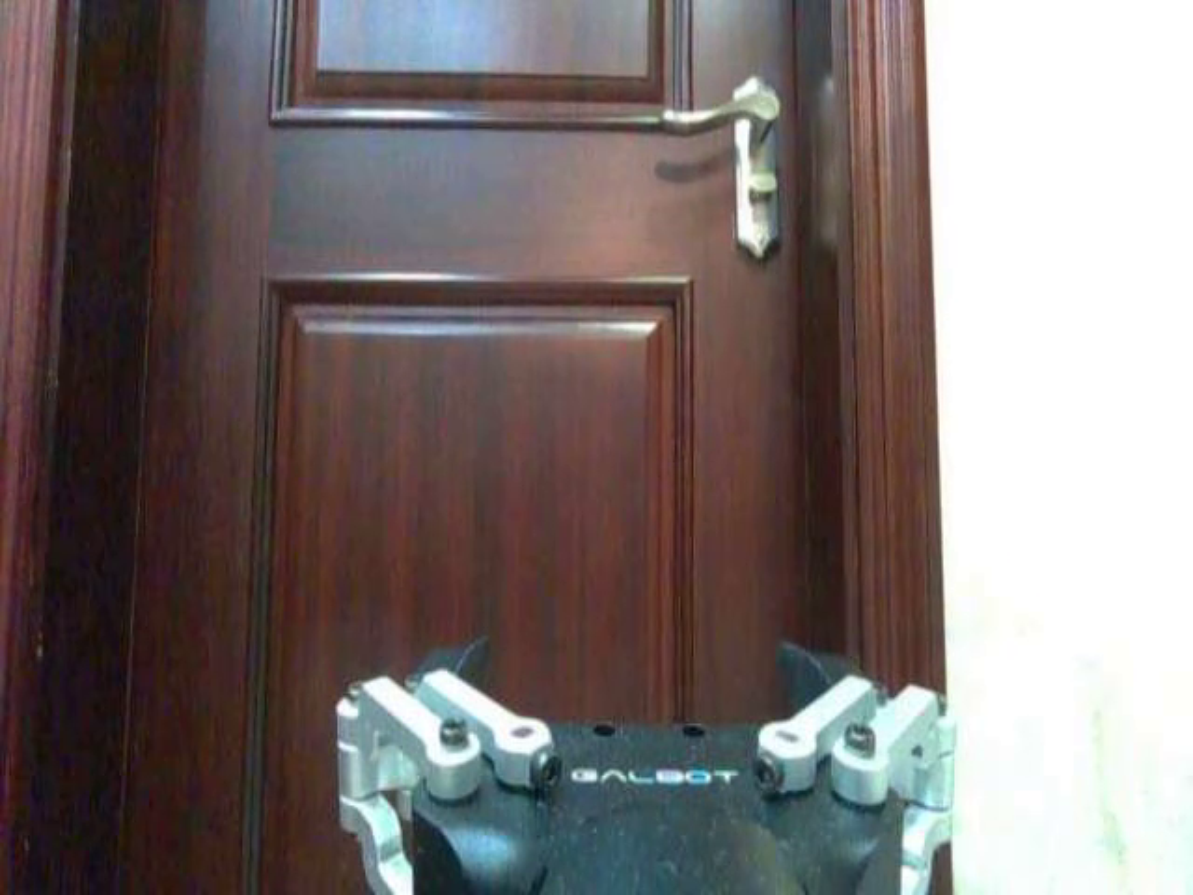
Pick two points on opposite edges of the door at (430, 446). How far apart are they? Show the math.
Real size ≈ 67.3 cm
Edges: (144, 446), (802, 446)
Apparent size = 802 - 144 = 658 px
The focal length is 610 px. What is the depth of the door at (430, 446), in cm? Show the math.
Distance from the camera = focal length · real size / apparent size = 610 · 67.3 / 658 = 62.4 cm
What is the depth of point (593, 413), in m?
0.63
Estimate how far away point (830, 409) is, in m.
0.56
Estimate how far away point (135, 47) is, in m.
0.61
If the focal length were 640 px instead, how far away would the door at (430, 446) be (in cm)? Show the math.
Distance from the camera = focal length · real size / apparent size = 640 · 67.3 / 658 = 65.5 cm
